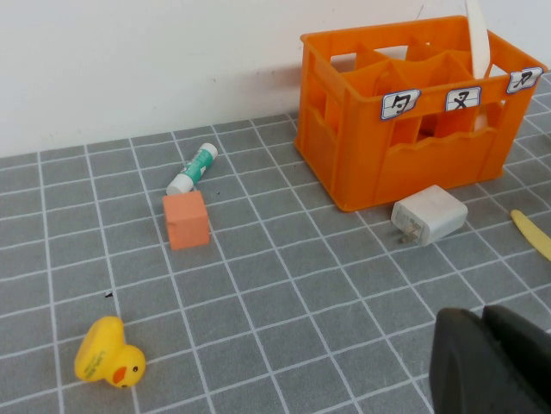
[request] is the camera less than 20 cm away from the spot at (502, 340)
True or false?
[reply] true
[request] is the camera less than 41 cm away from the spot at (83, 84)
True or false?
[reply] false
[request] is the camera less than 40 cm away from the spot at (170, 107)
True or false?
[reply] false
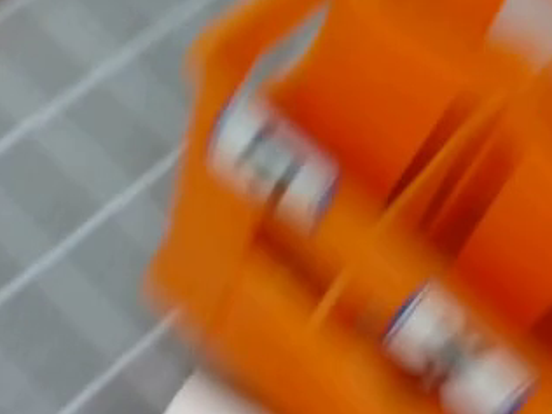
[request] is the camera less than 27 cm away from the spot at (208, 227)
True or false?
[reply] false
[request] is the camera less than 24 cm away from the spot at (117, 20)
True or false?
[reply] false
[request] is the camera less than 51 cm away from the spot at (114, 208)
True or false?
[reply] true
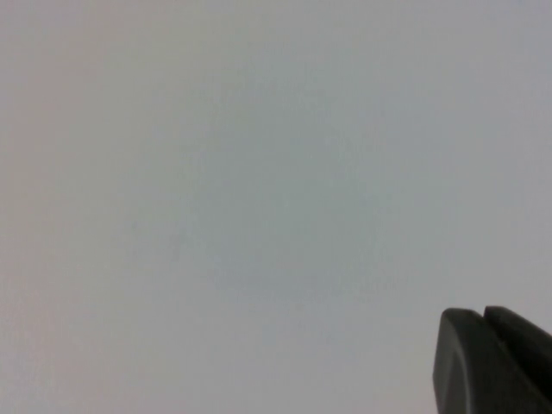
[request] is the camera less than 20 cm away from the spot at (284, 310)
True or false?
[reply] false
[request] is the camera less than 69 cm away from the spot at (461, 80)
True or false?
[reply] true
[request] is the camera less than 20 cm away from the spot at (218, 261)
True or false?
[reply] false
